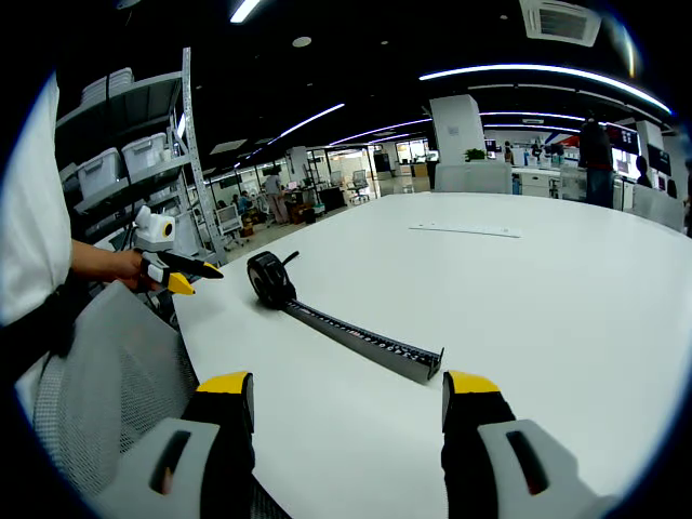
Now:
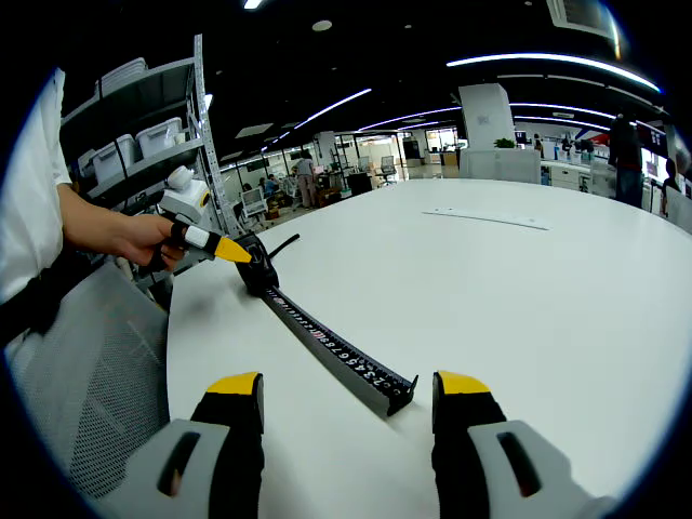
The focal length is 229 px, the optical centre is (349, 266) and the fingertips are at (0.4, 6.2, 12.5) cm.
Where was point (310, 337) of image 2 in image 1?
[347, 337]
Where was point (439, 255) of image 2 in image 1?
[432, 265]
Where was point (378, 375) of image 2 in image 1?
[413, 354]
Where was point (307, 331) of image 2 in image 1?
[343, 332]
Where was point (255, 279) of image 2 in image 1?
[276, 294]
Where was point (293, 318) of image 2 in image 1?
[325, 323]
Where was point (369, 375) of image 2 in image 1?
[406, 355]
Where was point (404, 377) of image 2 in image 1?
[433, 352]
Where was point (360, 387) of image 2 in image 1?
[398, 365]
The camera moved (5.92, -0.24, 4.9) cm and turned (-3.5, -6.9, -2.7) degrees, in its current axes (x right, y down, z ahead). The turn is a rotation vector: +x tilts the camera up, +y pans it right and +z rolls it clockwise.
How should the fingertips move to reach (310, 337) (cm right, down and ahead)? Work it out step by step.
Same point in image 1: (347, 337)
Lens distortion: small
Without the rotation = (347, 337) rotated by (3.5, 6.9, 2.7) degrees = (371, 323)
Shift in x = 371 - 310 = 61 px
Pixels from centre = 371 - 349 = 22 px
Depth = (focal length * move right - pixels from centre * move ahead) / shift = (229 * 5.92 - 22 * 4.9) / 61 = (1355.68 - 107.8) / 61 = 1247.88 / 61 = 20.5 cm
Right of the camera: about -3.7 cm
Down from the camera: about 6.7 cm
From the fingertips = (right, down, depth) - fingertips = (-3.7, 6.7, 20.5) - (0.4, 6.2, 12.5) = (-4.1, 0.5, 8.0) cm
Would the fingertips close on that exact spot? no
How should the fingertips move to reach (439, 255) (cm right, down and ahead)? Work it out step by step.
Same point in image 1: (432, 265)
Lens distortion: small
Without the rotation = (432, 265) rotated by (3.5, 6.9, 2.7) degrees = (465, 255)
Shift in x = 465 - 439 = 26 px
Pixels from centre = 465 - 349 = 116 px
Depth = (focal length * move right - pixels from centre * move ahead) / shift = (229 * 5.92 - 116 * 4.9) / 26 = (1355.68 - 568.4) / 26 = 787.28 / 26 = 30.3 cm
Right of the camera: about 12.5 cm
Down from the camera: about -1.5 cm
From the fingertips = (right, down, depth) - fingertips = (12.5, -1.5, 30.3) - (0.4, 6.2, 12.5) = (12.1, -7.7, 17.8) cm
Would the fingertips close on that exact spot? no
